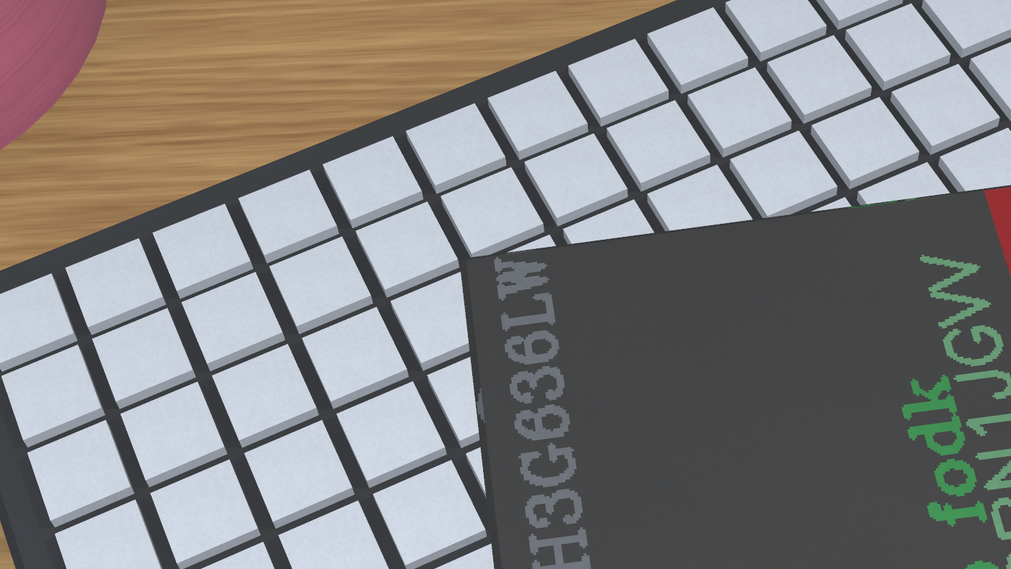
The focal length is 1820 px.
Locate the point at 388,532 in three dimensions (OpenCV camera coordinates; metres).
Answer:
(-0.022, 0.046, 0.339)

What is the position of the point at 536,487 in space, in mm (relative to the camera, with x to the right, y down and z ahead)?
(3, 21, 189)

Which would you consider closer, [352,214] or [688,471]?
[688,471]

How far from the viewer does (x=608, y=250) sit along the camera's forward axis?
0.204 metres

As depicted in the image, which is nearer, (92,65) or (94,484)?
(94,484)

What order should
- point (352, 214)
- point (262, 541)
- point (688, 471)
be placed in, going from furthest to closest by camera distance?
point (352, 214) → point (262, 541) → point (688, 471)

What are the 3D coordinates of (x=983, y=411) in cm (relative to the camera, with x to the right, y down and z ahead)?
(5.0, 1.3, 19.0)

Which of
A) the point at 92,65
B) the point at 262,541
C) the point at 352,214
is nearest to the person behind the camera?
the point at 262,541

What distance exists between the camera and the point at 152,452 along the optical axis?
13.73 inches

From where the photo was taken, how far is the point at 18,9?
39.4 centimetres

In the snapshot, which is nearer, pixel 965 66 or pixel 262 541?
pixel 262 541

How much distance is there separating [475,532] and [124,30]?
0.166 metres

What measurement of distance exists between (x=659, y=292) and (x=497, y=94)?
19.4cm

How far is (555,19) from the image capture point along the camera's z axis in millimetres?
421

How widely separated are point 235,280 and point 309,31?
82 mm

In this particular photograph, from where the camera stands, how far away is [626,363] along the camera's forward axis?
7.73 inches

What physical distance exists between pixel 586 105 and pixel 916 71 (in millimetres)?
70

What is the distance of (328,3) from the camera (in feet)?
1.409

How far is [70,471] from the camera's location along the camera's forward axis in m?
0.348

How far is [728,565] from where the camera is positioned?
183mm

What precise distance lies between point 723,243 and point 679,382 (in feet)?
0.061

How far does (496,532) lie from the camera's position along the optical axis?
0.613 feet
